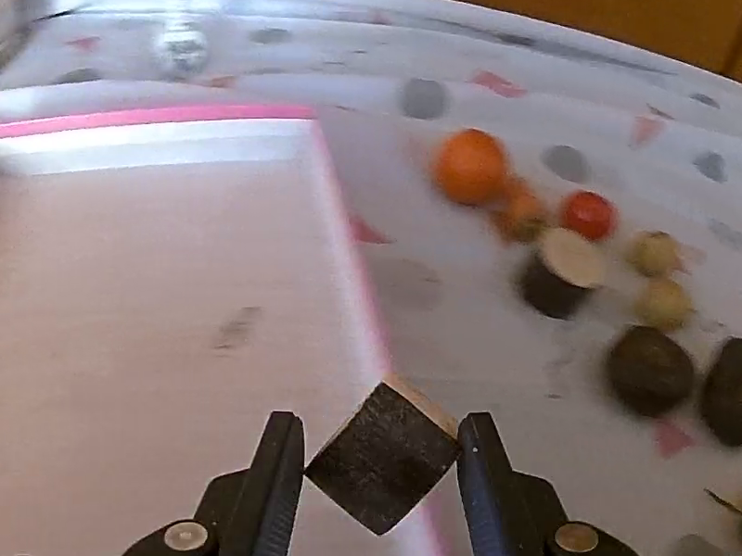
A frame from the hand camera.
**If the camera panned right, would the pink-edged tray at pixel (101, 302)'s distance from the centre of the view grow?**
yes

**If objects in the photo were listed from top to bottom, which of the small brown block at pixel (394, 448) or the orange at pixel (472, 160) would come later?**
the small brown block

